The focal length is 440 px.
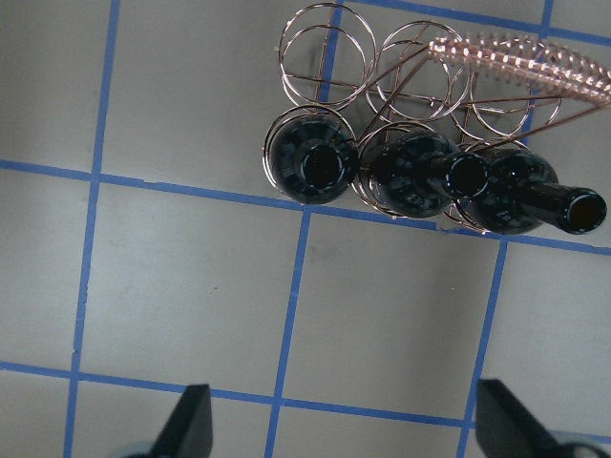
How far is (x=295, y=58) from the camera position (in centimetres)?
49.3

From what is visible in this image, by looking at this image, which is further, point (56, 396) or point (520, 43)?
point (56, 396)

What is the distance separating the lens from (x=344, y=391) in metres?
0.54

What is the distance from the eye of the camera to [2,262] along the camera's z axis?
0.51m

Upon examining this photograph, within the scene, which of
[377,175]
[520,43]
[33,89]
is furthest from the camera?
[33,89]

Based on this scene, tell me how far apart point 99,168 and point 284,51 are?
24.7cm

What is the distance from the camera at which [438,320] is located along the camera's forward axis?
0.53 metres

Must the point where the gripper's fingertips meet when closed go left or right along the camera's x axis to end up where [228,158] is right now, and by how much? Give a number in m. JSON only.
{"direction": "left", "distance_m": 0.105}

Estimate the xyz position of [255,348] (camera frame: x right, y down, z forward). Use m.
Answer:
(-0.067, 0.148, 0.531)

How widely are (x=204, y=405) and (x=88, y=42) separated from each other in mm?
486

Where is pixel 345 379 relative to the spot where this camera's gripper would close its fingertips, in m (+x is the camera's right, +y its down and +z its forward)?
(0.031, 0.127, 0.379)

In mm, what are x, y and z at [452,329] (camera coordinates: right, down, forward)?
(171, 126, 535)

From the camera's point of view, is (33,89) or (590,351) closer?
(33,89)

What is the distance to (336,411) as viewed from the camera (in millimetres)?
543

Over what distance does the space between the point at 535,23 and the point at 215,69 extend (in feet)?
1.19

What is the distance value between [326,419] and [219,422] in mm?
131

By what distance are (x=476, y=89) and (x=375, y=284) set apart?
0.832 feet

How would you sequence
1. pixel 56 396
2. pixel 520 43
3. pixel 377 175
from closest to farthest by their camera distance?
pixel 520 43 → pixel 377 175 → pixel 56 396

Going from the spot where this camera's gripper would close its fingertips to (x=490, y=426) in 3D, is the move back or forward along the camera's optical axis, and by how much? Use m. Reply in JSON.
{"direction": "back", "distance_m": 0.033}

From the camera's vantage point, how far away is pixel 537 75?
18.6 cm

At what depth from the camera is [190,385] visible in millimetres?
533

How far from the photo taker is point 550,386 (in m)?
0.55

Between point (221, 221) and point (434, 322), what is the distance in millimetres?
283

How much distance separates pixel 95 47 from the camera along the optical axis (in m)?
0.48

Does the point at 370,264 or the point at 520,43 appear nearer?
the point at 520,43

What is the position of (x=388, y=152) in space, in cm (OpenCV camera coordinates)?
(6.3, -6.1, 36.2)

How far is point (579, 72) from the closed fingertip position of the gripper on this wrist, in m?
0.16
